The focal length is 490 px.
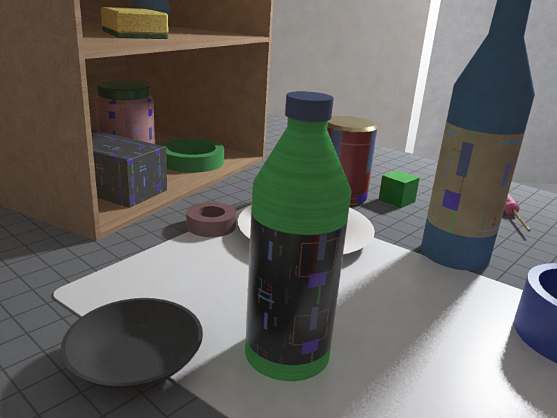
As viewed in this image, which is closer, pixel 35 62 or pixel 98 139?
pixel 35 62

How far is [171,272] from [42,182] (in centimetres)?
19.4

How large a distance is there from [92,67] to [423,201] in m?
0.594

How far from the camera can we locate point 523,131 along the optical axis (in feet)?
1.579

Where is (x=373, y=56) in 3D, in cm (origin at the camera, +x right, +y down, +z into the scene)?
(28.6, -45.8, 148.4)

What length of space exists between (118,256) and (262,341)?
22.6 centimetres

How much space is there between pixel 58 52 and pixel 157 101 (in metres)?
0.433

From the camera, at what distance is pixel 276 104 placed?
1798 millimetres

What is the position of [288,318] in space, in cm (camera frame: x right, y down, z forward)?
(0.7, 7.5, 34.0)

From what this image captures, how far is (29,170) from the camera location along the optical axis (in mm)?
557

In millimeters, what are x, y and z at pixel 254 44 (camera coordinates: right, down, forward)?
(-38, -257, 773)

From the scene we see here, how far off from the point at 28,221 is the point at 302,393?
39.6 centimetres

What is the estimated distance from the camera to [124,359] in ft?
1.202

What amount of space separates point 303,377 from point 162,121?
2.179 ft

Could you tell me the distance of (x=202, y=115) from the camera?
0.866 metres

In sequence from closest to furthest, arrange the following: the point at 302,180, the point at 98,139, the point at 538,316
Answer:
the point at 302,180
the point at 538,316
the point at 98,139

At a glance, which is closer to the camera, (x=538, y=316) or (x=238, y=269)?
(x=538, y=316)

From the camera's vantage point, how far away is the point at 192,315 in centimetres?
39.0

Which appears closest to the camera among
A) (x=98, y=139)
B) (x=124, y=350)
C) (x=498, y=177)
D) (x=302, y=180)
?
(x=302, y=180)

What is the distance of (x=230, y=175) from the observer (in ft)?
2.480

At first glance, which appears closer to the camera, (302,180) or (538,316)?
(302,180)

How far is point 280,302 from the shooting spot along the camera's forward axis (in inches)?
13.23

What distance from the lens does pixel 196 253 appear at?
526 mm
